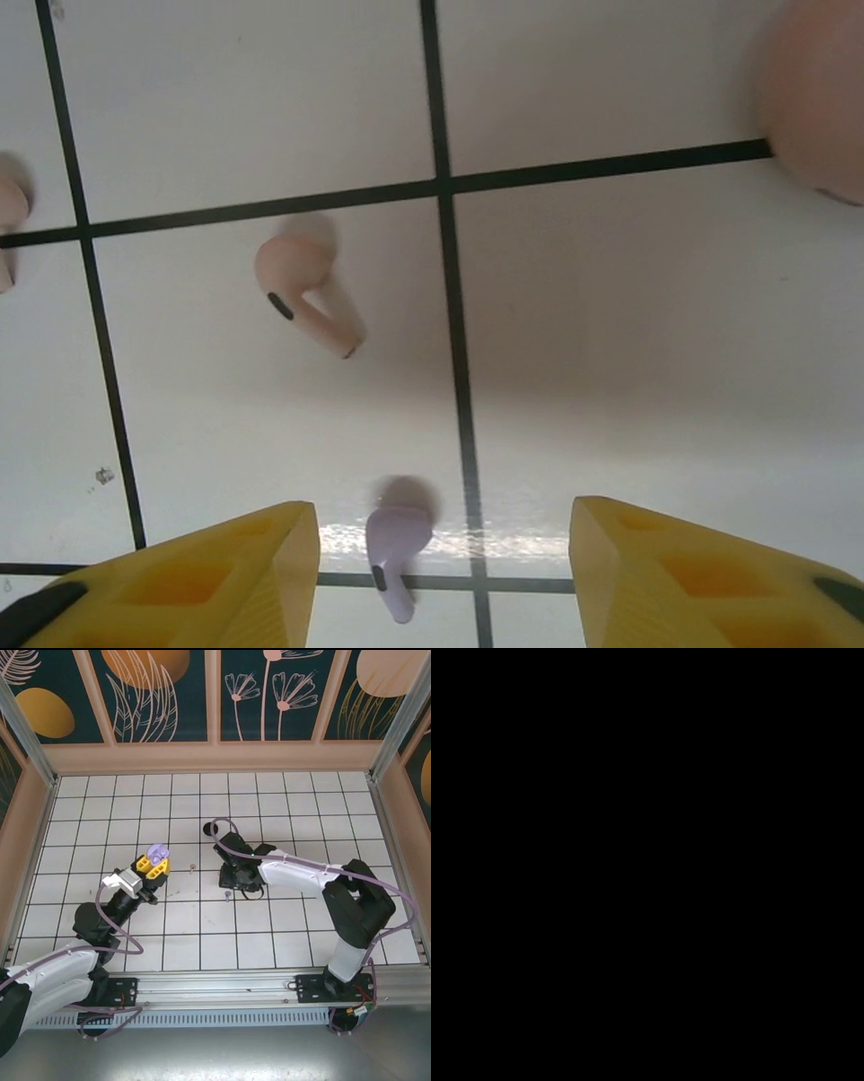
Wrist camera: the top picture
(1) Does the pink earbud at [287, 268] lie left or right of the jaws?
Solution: left
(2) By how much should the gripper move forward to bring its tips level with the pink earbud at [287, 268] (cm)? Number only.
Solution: 4.9
